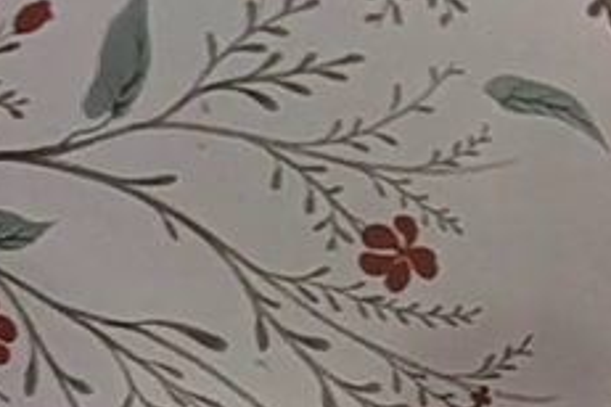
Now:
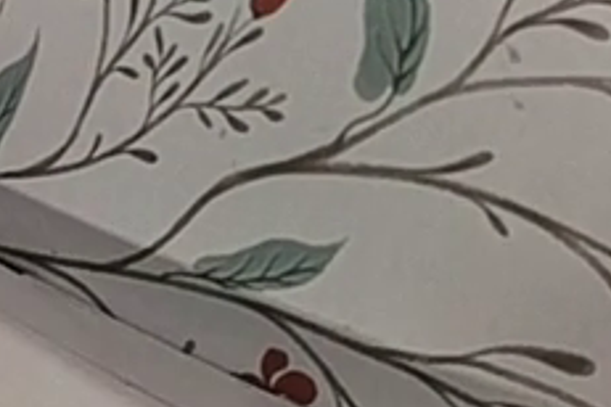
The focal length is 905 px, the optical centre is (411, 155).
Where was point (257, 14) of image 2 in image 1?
[18, 30]
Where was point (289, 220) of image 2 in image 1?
[14, 198]
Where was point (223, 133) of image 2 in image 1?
out of view
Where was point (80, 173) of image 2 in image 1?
out of view
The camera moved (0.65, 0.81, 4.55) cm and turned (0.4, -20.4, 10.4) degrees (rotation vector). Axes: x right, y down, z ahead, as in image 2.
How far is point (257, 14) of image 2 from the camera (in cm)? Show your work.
In image 1: (18, 30)
Lens distortion: too large to triangulate
Estimated depth: about 14.9 cm
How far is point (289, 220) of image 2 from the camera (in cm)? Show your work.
In image 1: (14, 198)
Lens distortion: too large to triangulate
Estimated depth: about 14.5 cm
